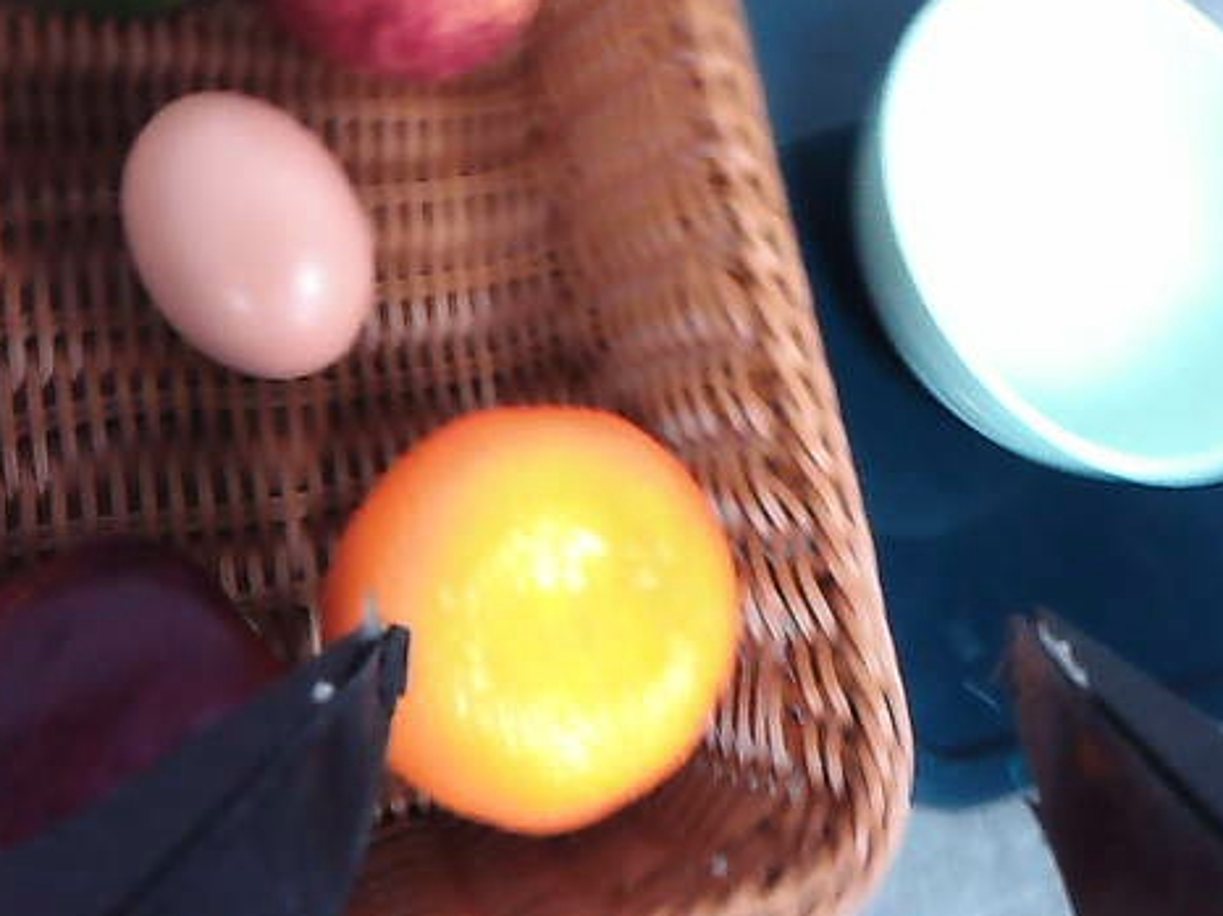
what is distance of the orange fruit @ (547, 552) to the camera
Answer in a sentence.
The depth of the orange fruit @ (547, 552) is 211mm.

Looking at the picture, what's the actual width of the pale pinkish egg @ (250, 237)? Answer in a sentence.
The pale pinkish egg @ (250, 237) is approximately 42mm in width.

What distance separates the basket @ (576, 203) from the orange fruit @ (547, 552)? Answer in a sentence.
distance from the basket @ (576, 203) to the orange fruit @ (547, 552) is roughly 105mm

